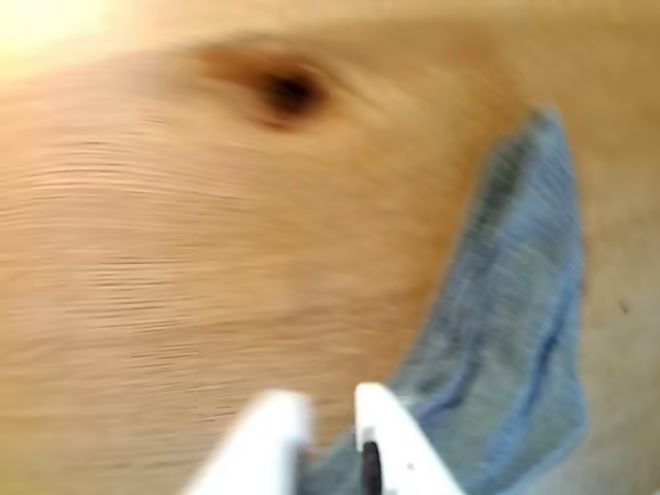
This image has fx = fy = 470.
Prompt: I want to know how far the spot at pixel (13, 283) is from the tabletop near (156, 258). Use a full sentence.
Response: A straight line from the spot at pixel (13, 283) to the tabletop near (156, 258) would be 7.8 cm long.

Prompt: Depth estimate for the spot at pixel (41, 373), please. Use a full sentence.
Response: Along the camera's viewing axis, the spot at pixel (41, 373) is 19.0 cm out.

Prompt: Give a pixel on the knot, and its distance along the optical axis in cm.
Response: (287, 90), 21.3 cm

